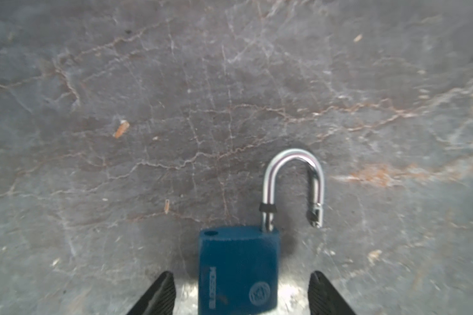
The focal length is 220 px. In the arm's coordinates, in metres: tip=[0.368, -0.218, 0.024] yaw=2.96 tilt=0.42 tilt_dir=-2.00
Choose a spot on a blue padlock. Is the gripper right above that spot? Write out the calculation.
Blue padlock: at (236, 259)
Going straight down, the gripper lands at: (237, 285)
Error right in the picture ≈ 0.000 m
Error up in the picture ≈ 0.011 m
Picture right, in the arm's axes = (cos(yaw), sin(yaw)) = (cos(2.96), sin(2.96)) = (-0.984, 0.181)
Picture up, in the arm's axes = (-sin(yaw), cos(yaw)) = (-0.181, -0.984)
Move = error right × picture right + error up × picture up = 0.000 × (-0.984, 0.181) + 0.011 × (-0.181, -0.984) = (-0.002, -0.011) m
New position = tip + move = (0.368, -0.218) + (-0.002, -0.011) = (0.366, -0.229) m
Length of the move = √((-0.002)² + (-0.011)²) = 0.011 m
Lined up (within 0.02 m)? 0.011 < 0.02, so yes
